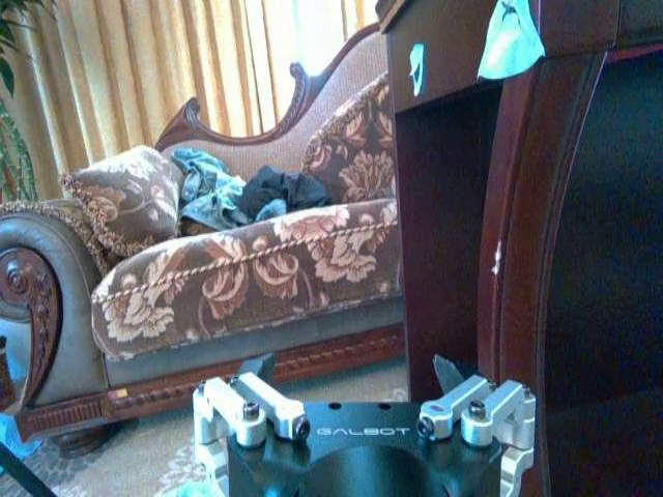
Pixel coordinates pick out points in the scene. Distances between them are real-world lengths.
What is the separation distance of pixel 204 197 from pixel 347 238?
0.774 m

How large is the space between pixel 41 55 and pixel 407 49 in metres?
2.721

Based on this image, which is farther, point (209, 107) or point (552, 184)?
point (209, 107)

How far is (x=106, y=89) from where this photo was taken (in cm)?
228.5

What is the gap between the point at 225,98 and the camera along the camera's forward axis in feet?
7.719

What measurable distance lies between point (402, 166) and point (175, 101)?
2.141 meters

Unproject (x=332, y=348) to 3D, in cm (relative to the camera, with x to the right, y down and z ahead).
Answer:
(-0.9, 23.5, 111.5)

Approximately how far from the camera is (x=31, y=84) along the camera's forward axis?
2213 millimetres

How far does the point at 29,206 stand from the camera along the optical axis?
970mm

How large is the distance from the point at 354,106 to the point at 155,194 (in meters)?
0.944

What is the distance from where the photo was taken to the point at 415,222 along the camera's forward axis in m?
0.715

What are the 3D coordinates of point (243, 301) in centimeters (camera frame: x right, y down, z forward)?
(-26.6, 10.6, 98.6)

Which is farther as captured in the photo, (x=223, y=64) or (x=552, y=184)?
(x=223, y=64)

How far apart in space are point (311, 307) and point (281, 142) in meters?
1.060

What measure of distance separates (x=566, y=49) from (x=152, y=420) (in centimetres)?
135.6

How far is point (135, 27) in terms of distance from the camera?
2240mm

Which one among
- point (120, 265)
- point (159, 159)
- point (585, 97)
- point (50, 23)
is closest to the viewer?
point (585, 97)

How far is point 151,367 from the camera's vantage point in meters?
1.059

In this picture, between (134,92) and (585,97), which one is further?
(134,92)

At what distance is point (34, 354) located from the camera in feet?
3.287

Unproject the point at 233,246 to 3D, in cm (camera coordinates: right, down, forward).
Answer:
(-30.1, -1.5, 100.3)

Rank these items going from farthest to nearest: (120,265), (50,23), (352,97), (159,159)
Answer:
1. (50,23)
2. (352,97)
3. (159,159)
4. (120,265)

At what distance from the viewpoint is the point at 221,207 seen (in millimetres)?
1407
